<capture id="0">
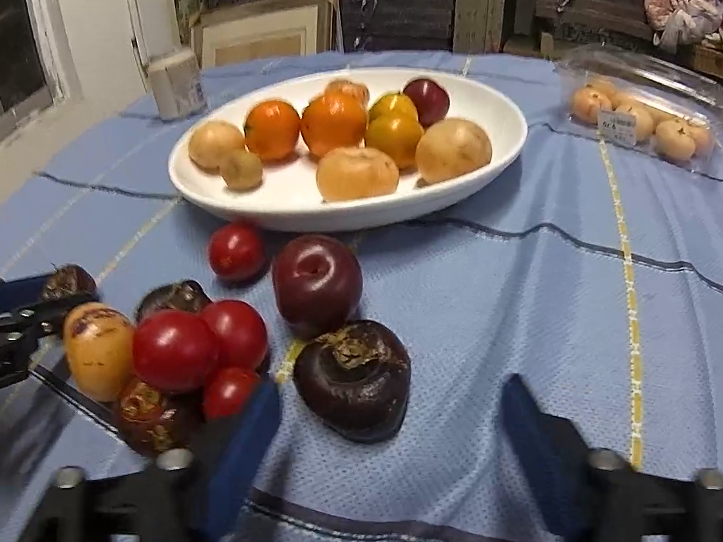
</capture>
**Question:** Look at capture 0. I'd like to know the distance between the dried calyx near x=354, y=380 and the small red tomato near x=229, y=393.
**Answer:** About 0.045 metres.

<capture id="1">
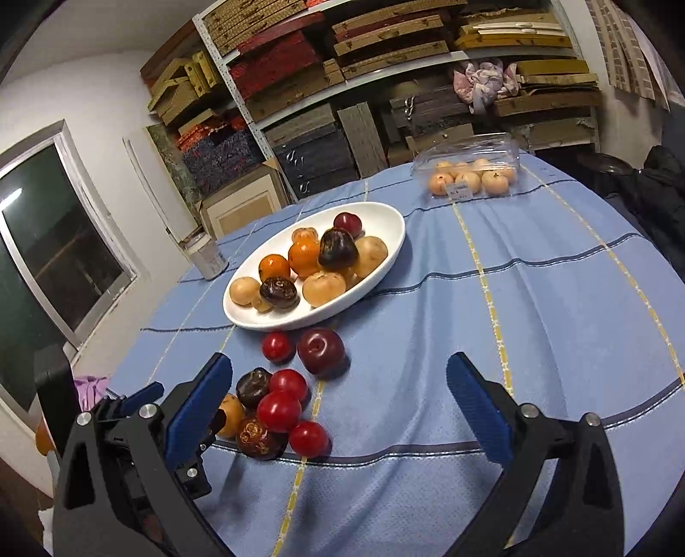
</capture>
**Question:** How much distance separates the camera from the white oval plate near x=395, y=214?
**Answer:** About 0.324 metres.

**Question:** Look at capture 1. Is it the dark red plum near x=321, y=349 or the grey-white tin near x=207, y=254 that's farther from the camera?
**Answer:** The grey-white tin.

